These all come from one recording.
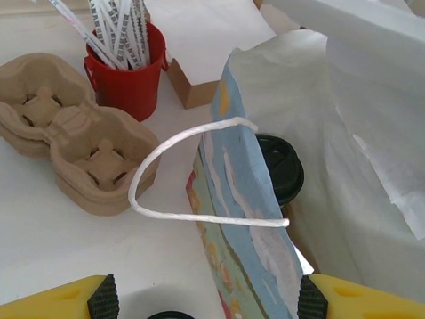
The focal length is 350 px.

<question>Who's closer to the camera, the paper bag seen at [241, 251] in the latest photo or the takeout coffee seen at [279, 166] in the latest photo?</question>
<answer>That's the paper bag.</answer>
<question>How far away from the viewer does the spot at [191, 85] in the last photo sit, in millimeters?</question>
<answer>It's about 500 millimeters away.</answer>
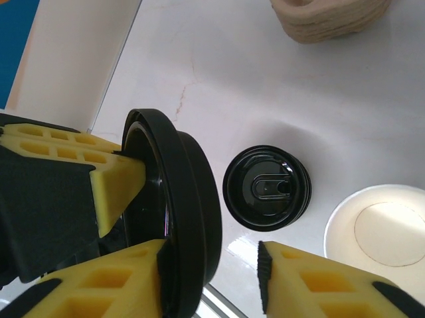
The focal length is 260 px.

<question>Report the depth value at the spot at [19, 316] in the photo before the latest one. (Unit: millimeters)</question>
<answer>Depth: 69 millimeters.</answer>
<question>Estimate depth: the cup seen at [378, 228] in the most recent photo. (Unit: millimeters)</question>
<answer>259 millimeters from the camera.</answer>
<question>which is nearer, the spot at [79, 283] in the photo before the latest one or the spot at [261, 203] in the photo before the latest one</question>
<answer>The spot at [79, 283] in the photo before the latest one is closer.</answer>
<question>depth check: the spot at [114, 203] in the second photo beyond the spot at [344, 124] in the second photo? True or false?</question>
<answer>False.</answer>
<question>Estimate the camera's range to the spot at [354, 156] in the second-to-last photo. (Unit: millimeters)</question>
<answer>Around 321 millimeters.</answer>
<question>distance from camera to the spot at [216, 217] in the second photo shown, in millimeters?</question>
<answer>Around 97 millimeters.</answer>
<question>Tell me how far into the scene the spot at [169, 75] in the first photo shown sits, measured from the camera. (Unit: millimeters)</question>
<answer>Looks like 561 millimeters.</answer>
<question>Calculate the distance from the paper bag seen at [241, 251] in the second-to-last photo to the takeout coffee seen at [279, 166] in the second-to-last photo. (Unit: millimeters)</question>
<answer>120 millimeters or so.</answer>
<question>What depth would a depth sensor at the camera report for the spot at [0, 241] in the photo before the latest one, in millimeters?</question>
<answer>I'd say 399 millimeters.</answer>
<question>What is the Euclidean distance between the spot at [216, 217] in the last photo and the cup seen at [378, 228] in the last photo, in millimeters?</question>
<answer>My estimate is 237 millimeters.</answer>
